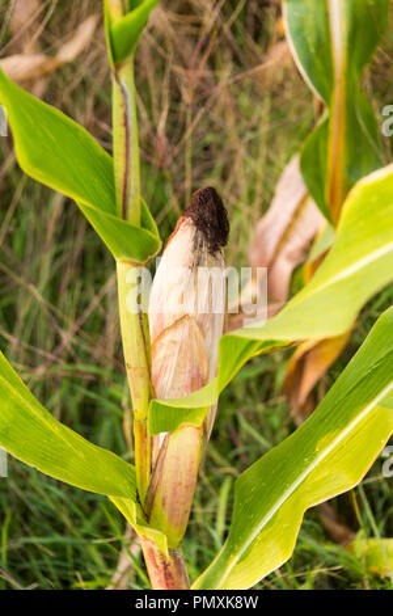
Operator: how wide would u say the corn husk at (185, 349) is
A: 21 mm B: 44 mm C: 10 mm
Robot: B
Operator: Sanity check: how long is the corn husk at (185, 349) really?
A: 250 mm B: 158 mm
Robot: A
